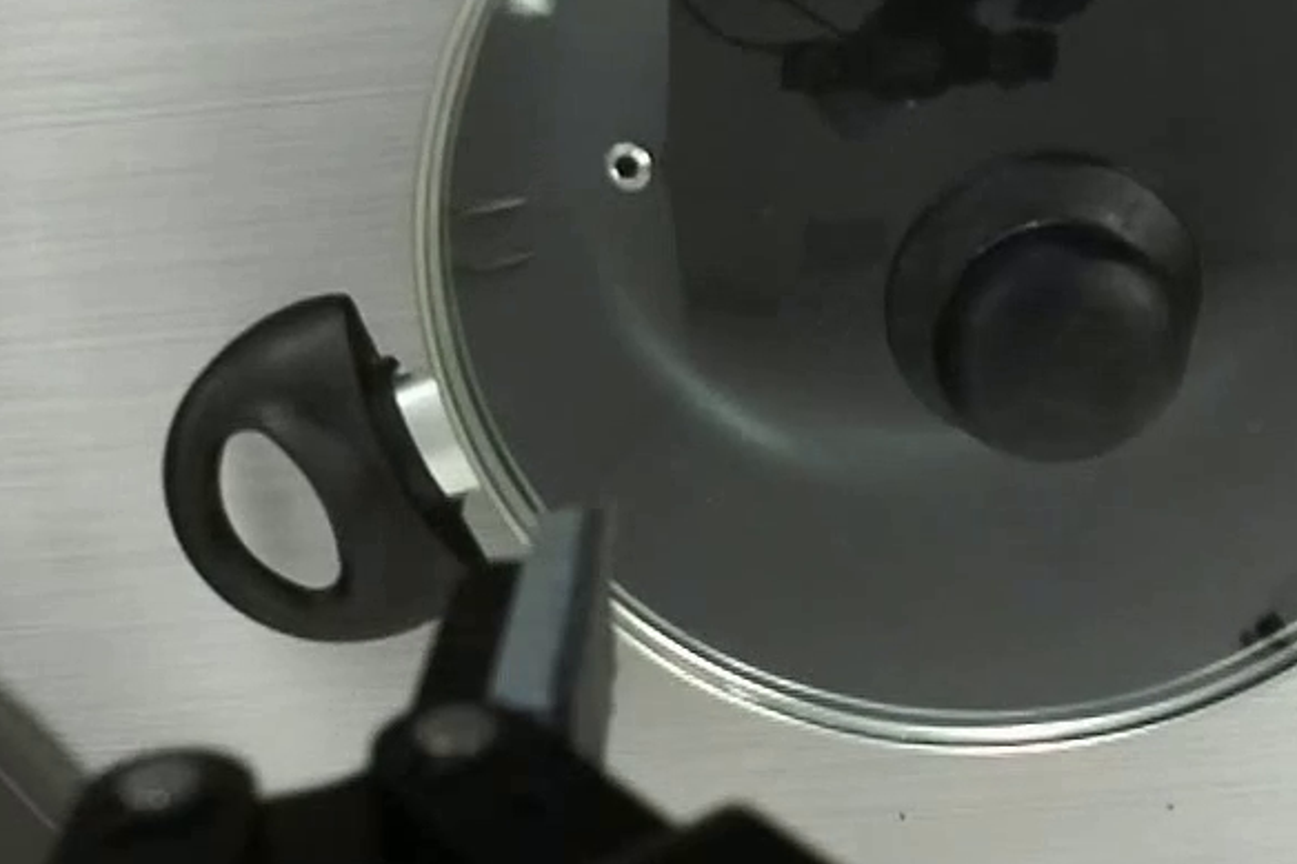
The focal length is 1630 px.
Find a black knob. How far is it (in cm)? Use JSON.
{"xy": [1042, 276], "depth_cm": 29.2}
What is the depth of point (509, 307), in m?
0.381
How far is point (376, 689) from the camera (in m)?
0.526
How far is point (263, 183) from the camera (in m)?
0.454
